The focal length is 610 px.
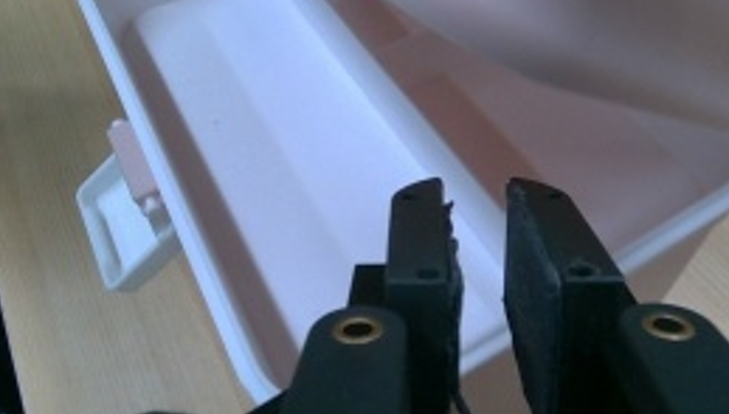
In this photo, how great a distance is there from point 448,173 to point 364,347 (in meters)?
0.133

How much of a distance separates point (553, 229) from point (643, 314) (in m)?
0.021

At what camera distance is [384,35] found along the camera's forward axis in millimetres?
235

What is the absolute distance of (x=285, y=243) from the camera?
0.192 metres

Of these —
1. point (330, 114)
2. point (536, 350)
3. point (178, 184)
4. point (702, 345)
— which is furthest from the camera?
point (330, 114)

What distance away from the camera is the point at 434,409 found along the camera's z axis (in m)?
0.079

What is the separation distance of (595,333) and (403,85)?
161 millimetres

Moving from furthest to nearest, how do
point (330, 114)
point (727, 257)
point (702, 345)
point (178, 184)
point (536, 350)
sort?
point (727, 257) > point (330, 114) > point (178, 184) > point (536, 350) > point (702, 345)

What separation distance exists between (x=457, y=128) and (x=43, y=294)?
0.225 meters

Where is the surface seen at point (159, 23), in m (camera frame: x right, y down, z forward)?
(-0.083, -0.075, 0.257)

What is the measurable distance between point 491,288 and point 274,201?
0.249 ft

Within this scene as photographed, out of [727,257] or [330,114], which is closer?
[330,114]

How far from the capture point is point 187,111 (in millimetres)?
229

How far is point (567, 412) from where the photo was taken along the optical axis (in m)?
0.077

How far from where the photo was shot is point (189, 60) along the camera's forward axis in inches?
9.62

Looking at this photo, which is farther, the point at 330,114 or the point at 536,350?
the point at 330,114

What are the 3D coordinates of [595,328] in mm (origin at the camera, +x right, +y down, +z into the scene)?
(29, 15, 74)

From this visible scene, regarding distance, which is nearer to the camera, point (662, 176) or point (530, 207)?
point (530, 207)

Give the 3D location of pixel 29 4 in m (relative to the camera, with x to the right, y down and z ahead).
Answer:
(-0.239, -0.146, 0.457)

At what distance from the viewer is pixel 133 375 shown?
28.6 cm

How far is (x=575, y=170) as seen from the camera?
19.9 centimetres

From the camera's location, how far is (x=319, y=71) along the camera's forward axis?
235 millimetres

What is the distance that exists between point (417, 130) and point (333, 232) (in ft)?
0.142
